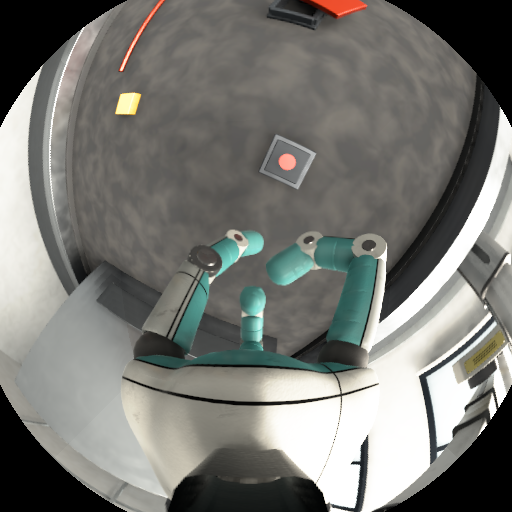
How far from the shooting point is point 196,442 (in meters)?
0.015

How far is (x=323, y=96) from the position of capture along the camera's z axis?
13.7 centimetres

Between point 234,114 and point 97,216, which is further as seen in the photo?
point 97,216

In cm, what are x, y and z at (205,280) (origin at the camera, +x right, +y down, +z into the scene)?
(-2.2, 1.1, 7.3)

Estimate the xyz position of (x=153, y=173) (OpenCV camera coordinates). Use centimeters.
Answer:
(-16.6, -13.3, 22.3)

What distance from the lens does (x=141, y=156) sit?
0.206 metres

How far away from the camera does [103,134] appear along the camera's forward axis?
177 millimetres

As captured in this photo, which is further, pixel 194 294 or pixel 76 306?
pixel 76 306

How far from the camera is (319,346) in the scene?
384 millimetres

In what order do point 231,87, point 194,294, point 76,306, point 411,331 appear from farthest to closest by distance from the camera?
point 411,331 → point 76,306 → point 231,87 → point 194,294

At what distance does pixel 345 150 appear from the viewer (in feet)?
0.567

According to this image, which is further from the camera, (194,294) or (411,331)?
(411,331)

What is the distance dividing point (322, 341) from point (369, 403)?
0.411 m

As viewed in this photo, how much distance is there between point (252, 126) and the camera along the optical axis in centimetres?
17.5

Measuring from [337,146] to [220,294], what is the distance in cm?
33.5

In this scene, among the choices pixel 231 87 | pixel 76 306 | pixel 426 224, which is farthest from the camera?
pixel 76 306

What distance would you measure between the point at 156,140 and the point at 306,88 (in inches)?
8.80

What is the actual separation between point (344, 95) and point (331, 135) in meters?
0.065

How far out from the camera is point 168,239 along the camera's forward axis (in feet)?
0.955

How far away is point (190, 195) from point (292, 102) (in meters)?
0.195

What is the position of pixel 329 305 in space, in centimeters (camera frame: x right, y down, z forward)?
(15.3, 10.3, 32.6)

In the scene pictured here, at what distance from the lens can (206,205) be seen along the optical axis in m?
0.245

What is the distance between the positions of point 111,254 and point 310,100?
0.530 m
